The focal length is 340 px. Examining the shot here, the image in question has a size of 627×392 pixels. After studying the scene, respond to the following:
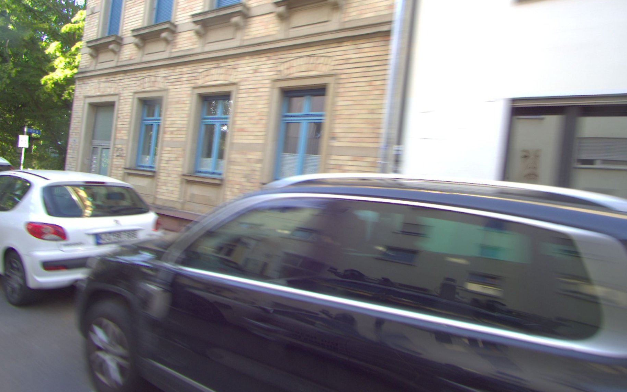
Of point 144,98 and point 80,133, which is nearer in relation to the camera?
point 144,98

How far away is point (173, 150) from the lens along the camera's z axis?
8.11m

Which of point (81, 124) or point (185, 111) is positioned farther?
point (81, 124)

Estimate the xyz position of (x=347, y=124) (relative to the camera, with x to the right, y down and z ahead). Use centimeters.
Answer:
(58, -116, 573)

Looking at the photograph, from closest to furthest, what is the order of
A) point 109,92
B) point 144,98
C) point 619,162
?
point 619,162, point 144,98, point 109,92

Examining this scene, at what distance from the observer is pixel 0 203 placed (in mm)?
4071

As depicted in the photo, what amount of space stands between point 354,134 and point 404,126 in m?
0.84

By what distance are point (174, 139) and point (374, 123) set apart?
5.03m

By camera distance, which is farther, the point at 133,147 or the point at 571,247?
the point at 133,147

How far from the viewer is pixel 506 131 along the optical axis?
15.1 feet

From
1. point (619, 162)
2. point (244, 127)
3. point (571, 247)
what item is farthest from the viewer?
point (619, 162)

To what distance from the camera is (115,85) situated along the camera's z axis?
9.50 metres

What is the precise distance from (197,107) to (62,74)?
8500mm

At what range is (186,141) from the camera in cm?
784

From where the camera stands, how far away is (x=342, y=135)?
227 inches

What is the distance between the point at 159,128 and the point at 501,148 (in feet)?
28.8

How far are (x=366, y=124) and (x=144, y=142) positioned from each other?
6.62m

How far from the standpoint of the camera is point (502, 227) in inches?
50.2

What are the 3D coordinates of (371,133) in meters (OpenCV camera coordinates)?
(0.95, -0.98, 5.52)

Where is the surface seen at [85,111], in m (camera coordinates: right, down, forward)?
(-6.88, -2.45, 10.30)

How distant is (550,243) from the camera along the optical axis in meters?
1.22

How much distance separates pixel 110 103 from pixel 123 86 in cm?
82

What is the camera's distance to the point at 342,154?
18.8 ft
